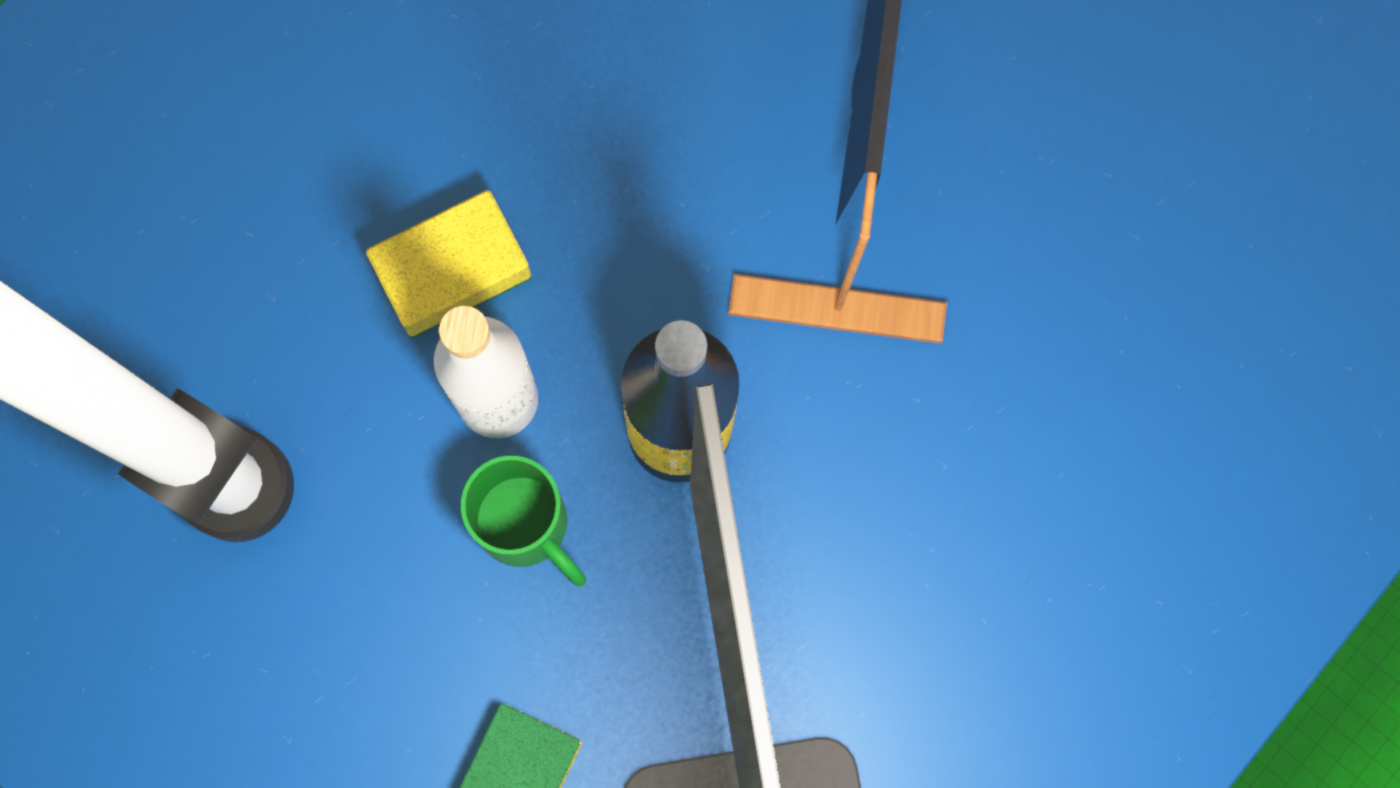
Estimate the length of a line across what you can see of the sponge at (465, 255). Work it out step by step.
Physical span ≈ 10.0 cm
Endpoints: (388, 294), (511, 233)
Span in pixels = √((511 − 388)² + (294 − 233)²) = 137 px
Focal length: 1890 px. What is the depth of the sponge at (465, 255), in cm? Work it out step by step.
Distance from the camera = focal length × physical span / span in pixels = 1890 × 10.0 / 137 = 138.0 cm
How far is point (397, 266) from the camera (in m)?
1.371
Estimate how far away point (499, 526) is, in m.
1.374
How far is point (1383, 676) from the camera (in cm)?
217.3
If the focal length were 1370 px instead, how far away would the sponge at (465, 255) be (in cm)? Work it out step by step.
Distance from the camera = focal length × physical span / span in pixels = 1370 × 10.0 / 137 = 100.0 cm
